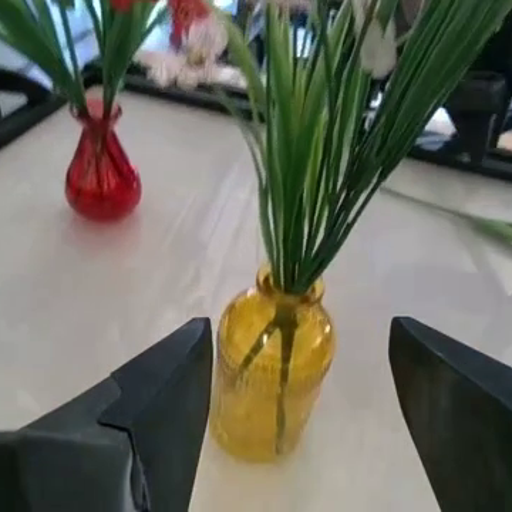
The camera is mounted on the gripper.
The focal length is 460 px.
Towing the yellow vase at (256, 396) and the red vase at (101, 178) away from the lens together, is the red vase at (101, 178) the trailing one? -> No.
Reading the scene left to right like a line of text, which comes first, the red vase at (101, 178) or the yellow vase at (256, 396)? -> The red vase.
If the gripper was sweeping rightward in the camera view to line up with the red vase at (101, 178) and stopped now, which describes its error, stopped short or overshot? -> Overshot.
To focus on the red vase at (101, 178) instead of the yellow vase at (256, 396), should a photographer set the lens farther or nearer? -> Farther.
